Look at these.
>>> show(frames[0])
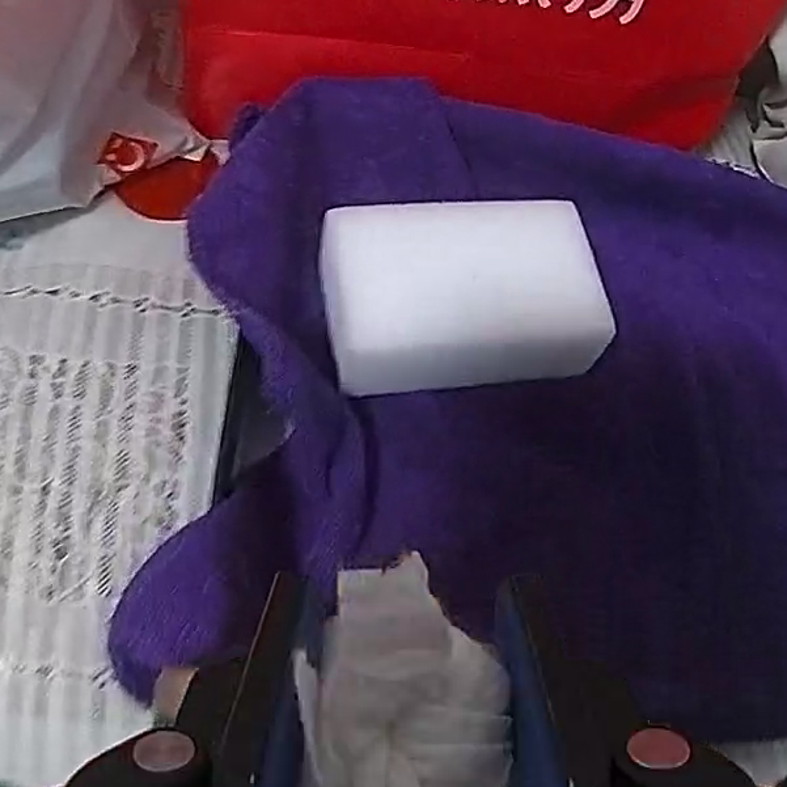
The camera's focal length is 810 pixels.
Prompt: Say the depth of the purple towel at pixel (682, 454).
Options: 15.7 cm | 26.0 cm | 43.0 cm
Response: 26.0 cm

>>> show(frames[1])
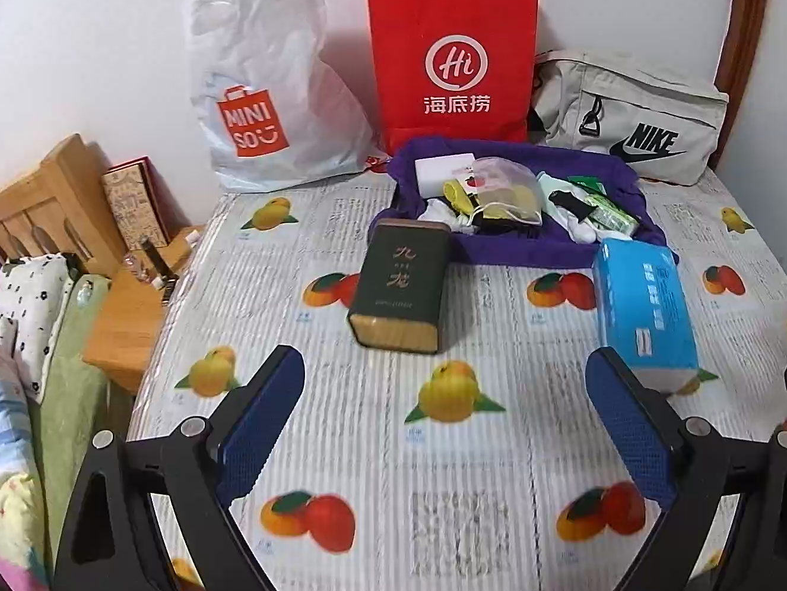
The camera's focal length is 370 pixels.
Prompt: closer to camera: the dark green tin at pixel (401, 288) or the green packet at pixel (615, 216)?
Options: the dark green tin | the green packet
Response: the dark green tin

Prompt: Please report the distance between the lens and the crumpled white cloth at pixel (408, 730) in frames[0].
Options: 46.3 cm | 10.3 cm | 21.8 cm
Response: 10.3 cm

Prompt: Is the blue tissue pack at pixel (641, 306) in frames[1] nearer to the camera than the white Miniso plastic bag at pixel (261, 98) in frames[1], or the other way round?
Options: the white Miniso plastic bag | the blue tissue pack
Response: the blue tissue pack

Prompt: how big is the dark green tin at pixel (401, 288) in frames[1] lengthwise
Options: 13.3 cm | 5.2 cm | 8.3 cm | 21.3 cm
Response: 13.3 cm

